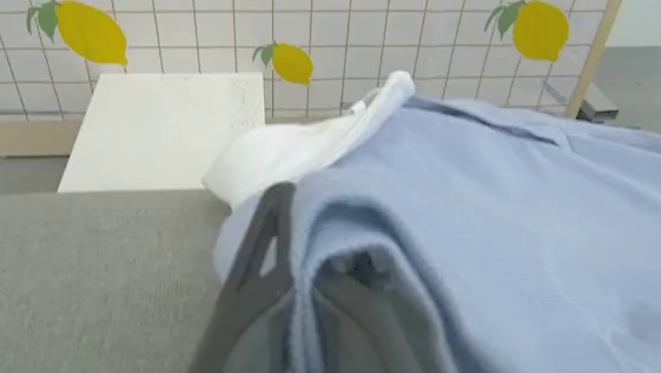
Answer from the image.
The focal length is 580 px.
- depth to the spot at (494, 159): 0.261m
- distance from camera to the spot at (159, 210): 0.283m
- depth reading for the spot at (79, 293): 0.237m
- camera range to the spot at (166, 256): 0.257m
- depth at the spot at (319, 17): 0.737m
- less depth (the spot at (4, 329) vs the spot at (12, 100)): the spot at (4, 329)
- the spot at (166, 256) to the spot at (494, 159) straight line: 0.152m
